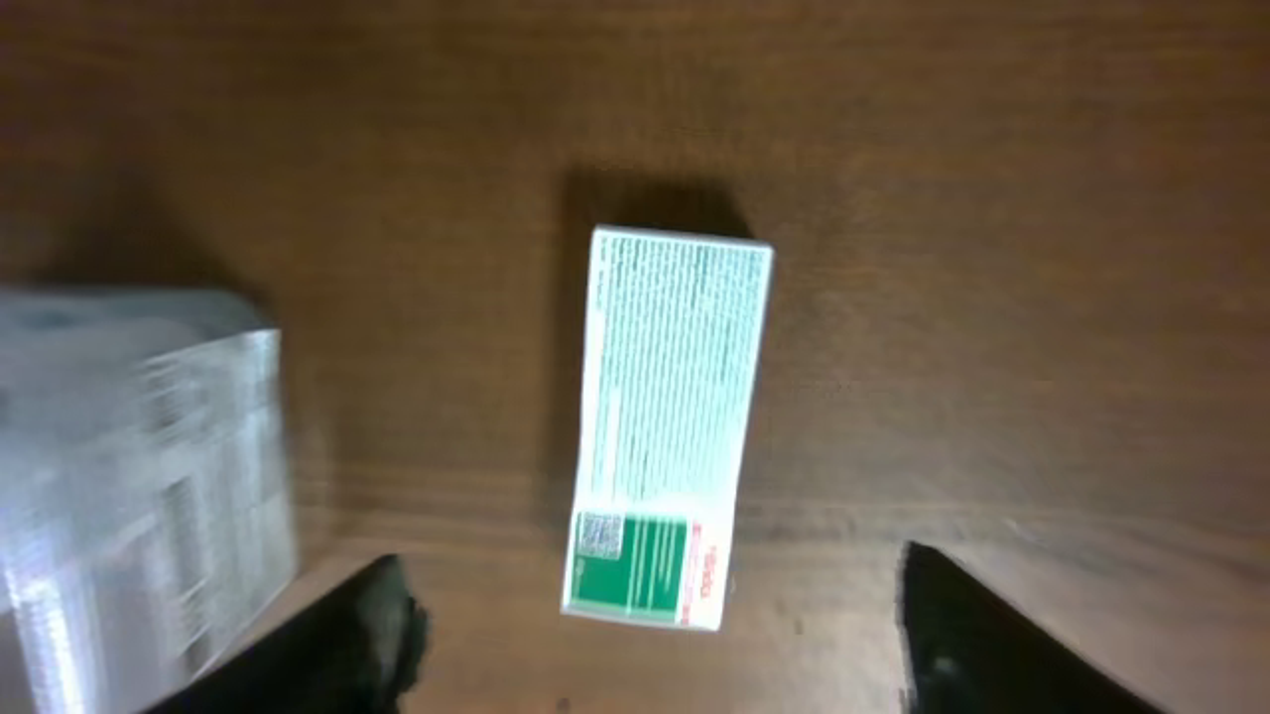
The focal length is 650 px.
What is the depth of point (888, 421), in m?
0.214
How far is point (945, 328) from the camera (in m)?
0.207
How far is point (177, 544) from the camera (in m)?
0.170
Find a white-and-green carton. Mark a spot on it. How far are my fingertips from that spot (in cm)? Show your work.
Where the fingertips would meet: pixel (627, 590), depth: about 9.5 cm
White-and-green carton: pixel (677, 284), depth: about 18.4 cm
Ahead = object depth - fingertip depth = 18.4 - 9.5 = 8.9 cm
Right of the fingertips: about 1.4 cm
Down from the fingertips: about -5.5 cm
Distance = sqrt(ahead^2 + right^2 + down^2) = sqrt(8.9^2 + 1.4^2 + (-5.5)^2) = 10.6 cm
